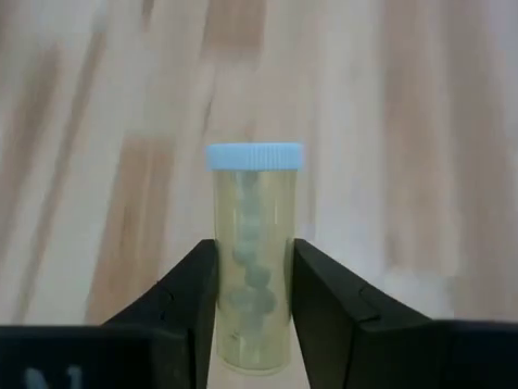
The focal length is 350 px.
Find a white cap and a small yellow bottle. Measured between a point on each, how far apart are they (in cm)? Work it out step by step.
White cap: at (228, 155), depth ≈ 9.6 cm
Small yellow bottle: at (255, 167), depth ≈ 9.4 cm
Difference across the image ≈ 0.8 cm
Depth difference = 9.6 - 9.4 = 0.2 cm
Straight-line distance = √(difference across the image² + depth difference²) = √(0.8² + 0.2²) = 0.8 cm
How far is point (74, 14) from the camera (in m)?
0.293
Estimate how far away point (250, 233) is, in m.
0.094
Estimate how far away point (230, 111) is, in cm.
25.6
